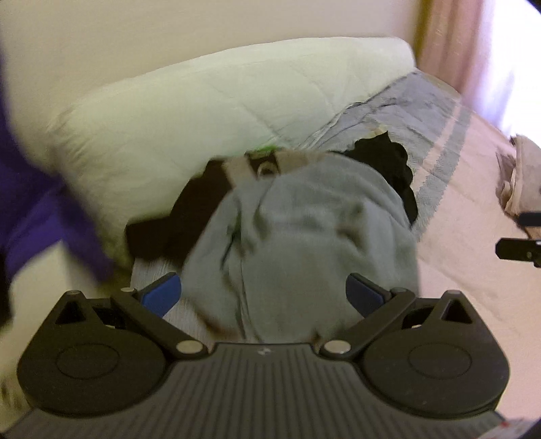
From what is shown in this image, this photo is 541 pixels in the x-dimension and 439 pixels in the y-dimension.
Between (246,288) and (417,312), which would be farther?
(246,288)

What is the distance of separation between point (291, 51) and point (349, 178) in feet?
1.31

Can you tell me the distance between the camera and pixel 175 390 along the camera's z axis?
0.150 ft

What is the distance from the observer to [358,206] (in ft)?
1.00

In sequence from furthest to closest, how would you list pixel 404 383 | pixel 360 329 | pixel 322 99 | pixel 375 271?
pixel 322 99
pixel 375 271
pixel 360 329
pixel 404 383

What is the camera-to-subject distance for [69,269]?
0.31m

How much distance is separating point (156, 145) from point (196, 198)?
0.391 feet

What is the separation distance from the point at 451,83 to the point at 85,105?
6.690ft

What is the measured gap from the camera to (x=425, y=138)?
68.6 centimetres

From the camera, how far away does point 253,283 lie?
1.012ft

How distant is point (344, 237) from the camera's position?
29.1cm

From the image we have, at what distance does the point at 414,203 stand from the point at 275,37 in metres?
0.57

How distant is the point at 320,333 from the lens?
280mm

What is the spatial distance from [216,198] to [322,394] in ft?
1.22

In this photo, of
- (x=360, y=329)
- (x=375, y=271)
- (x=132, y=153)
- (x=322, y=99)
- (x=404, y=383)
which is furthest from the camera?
(x=322, y=99)

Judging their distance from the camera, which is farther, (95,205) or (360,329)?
(95,205)

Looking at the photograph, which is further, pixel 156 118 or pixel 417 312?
pixel 156 118

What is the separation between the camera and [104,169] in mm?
363

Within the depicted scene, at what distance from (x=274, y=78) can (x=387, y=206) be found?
14.45 inches

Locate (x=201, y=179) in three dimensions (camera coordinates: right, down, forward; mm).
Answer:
(-111, -68, 424)

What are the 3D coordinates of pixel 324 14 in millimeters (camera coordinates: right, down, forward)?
(195, -679, 615)

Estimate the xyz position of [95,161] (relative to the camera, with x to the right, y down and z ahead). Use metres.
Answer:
(-0.291, -0.097, 0.351)

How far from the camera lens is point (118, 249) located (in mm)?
479
